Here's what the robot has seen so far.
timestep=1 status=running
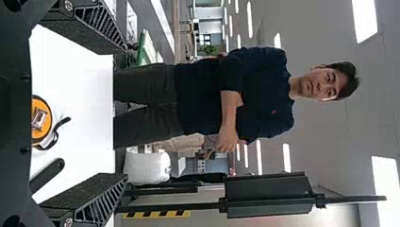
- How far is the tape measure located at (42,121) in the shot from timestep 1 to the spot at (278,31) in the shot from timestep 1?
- about 5.10 meters
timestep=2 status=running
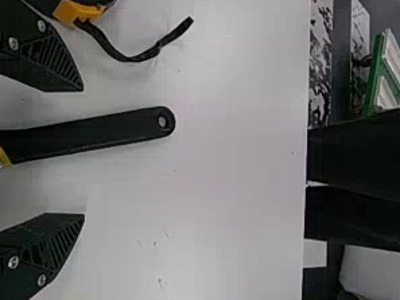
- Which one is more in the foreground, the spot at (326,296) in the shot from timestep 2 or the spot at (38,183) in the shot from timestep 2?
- the spot at (38,183) in the shot from timestep 2
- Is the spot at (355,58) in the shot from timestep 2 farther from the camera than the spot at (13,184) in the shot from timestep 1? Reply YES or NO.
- YES
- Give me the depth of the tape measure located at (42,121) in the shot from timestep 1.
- about 0.31 meters
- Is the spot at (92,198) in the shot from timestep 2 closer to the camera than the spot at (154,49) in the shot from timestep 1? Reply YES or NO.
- YES
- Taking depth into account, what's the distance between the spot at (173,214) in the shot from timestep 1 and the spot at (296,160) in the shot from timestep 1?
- about 2.66 meters
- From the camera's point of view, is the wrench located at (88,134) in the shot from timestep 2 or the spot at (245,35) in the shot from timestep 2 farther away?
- the spot at (245,35) in the shot from timestep 2
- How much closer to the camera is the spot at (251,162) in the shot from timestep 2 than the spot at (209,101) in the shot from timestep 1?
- 0.65 meters
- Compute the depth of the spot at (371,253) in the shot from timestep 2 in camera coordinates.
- about 1.94 meters
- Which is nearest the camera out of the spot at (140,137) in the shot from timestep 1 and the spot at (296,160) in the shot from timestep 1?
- the spot at (140,137) in the shot from timestep 1
